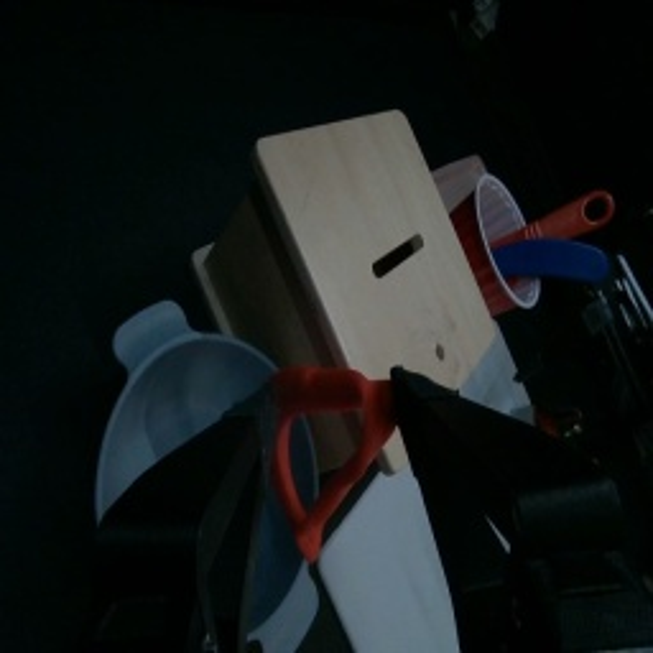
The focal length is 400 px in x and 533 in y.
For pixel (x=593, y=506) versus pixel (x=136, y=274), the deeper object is pixel (x=136, y=274).
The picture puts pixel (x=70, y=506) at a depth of 8.3 inches.
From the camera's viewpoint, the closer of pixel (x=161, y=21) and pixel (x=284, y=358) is pixel (x=284, y=358).
